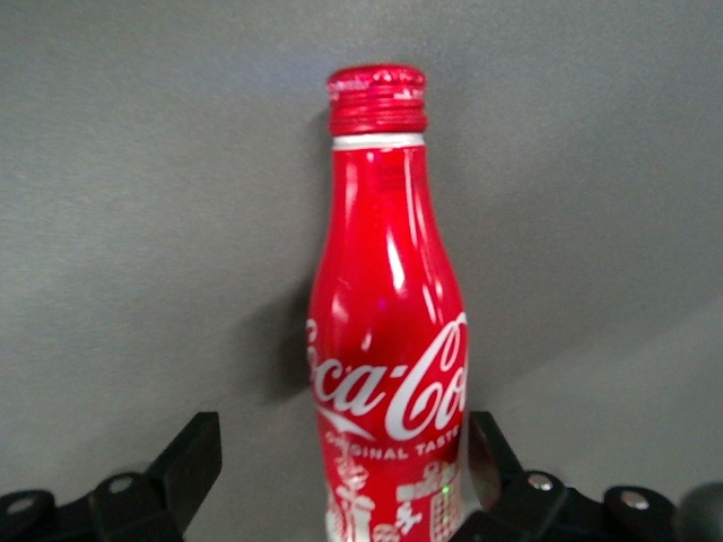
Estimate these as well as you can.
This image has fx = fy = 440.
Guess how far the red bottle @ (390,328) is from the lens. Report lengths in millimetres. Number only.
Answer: 119
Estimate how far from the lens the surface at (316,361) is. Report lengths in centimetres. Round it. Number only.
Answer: 13
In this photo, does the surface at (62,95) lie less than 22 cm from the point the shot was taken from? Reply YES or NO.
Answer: YES.
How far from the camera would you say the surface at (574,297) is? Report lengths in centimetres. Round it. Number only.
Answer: 17
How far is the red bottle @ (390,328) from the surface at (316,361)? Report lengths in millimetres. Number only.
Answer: 27
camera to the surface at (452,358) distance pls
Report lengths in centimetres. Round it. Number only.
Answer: 13
